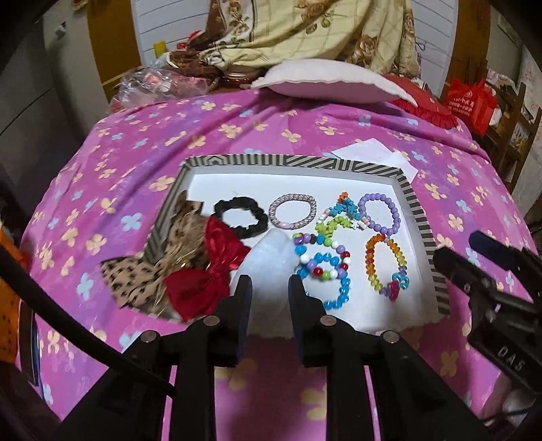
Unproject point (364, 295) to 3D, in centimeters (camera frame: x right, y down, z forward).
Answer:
(10.1, 7.3, 20.1)

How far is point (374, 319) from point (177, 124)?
55.4cm

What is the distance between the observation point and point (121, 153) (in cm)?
38.9

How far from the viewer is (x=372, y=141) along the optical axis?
37.7 cm

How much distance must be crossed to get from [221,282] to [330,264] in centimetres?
11.9

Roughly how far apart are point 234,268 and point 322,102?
47.2 cm

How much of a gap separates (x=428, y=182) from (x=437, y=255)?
29.3cm

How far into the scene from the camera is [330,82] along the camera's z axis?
1.204 feet

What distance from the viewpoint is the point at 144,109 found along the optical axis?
0.54m

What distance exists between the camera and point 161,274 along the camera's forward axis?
174 millimetres

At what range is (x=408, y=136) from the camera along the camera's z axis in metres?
0.41

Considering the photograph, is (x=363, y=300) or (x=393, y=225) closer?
(x=363, y=300)

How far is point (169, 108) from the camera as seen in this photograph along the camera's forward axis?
1.700 feet

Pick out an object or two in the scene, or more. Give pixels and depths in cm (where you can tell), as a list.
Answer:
- striped-rim tray (417, 210): 23.1 cm
- woven bracelet (292, 211)
- leopard bow (142, 278): 16.4 cm
- purple bead bracelet (379, 212)
- red bow (210, 271): 19.6 cm
- multicolour bead bracelet (322, 268)

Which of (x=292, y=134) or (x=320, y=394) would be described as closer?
(x=320, y=394)

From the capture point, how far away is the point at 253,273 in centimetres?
16.9

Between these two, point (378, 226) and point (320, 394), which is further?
point (378, 226)

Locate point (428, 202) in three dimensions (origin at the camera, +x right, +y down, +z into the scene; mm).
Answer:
(269, -44, 282)
